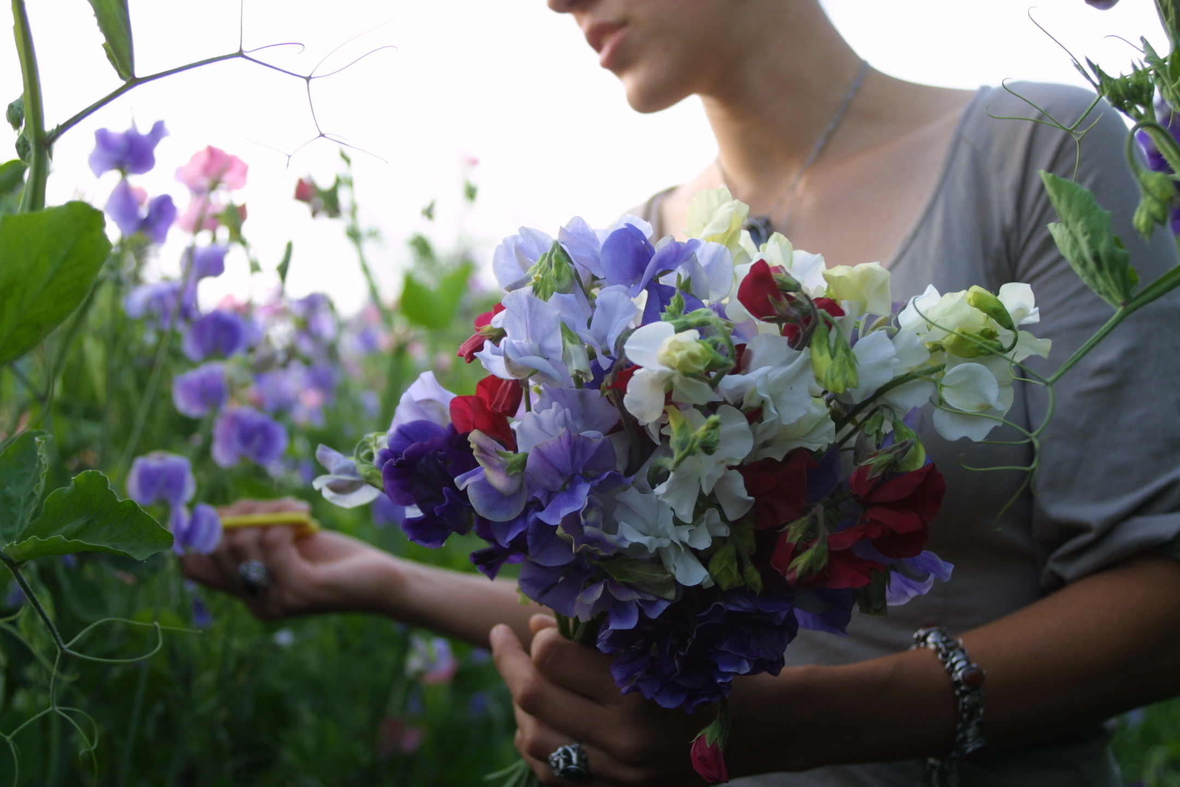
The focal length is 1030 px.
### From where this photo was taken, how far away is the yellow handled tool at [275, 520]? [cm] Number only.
84.9

